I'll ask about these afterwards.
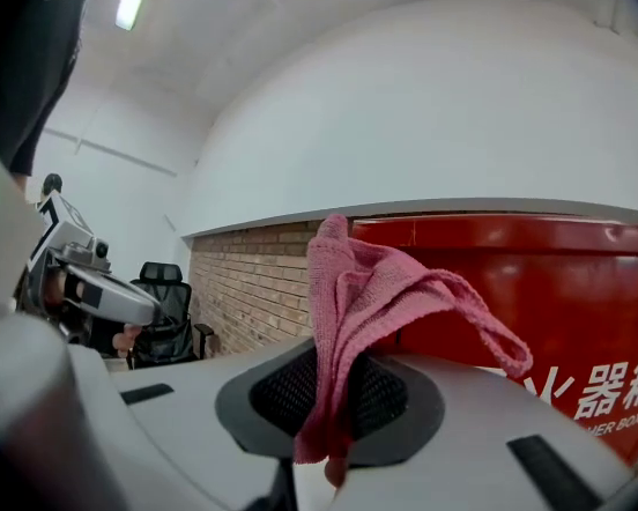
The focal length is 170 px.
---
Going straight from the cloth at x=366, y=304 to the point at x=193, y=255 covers 2194mm.
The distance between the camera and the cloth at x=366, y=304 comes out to 87mm.
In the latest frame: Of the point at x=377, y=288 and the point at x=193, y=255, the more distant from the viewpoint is the point at x=193, y=255.
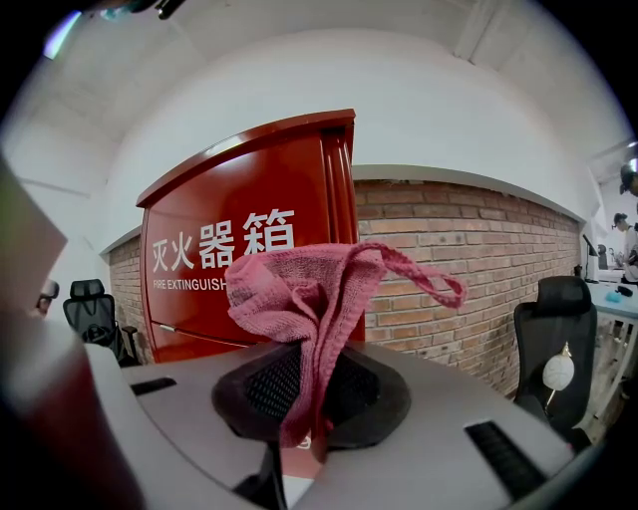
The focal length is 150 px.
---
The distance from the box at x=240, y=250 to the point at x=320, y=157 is 106mm.
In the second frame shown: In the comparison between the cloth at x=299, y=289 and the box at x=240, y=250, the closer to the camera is the cloth.
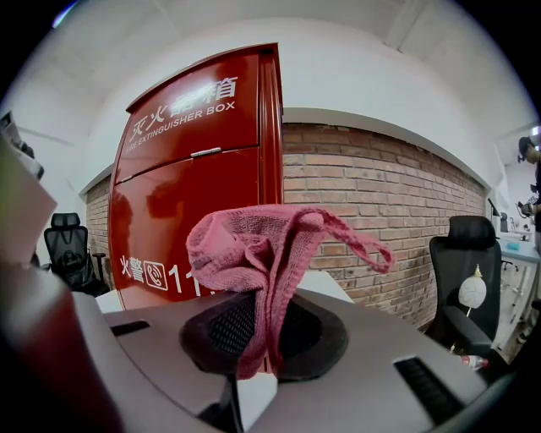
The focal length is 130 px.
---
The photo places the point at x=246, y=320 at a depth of 78mm.
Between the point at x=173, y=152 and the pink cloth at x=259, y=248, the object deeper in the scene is the point at x=173, y=152.
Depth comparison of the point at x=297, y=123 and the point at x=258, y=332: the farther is the point at x=297, y=123.
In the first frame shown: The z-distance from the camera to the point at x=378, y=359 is 72mm.
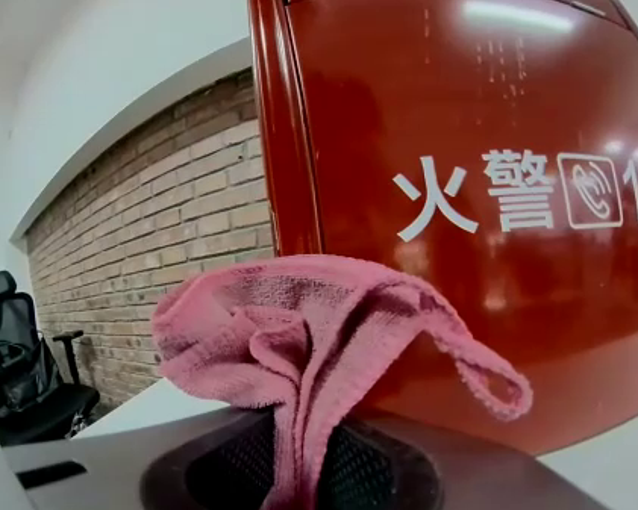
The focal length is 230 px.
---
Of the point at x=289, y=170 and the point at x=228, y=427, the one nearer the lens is the point at x=228, y=427.
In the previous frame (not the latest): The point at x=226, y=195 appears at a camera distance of 118mm.
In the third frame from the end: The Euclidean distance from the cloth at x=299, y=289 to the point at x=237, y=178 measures 122mm.
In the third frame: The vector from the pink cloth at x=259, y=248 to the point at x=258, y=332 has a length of 71mm.
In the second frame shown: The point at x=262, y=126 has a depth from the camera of 115mm.
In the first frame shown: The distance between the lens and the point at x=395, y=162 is 420mm.
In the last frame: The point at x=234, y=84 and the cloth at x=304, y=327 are 763mm apart.
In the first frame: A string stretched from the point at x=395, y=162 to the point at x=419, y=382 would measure 511mm.
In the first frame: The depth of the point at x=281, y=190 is 689mm.
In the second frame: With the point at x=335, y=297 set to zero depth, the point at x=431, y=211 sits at 408mm.
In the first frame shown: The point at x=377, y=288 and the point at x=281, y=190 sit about 689mm from each other.
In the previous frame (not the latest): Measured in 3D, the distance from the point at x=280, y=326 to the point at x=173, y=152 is 212mm.
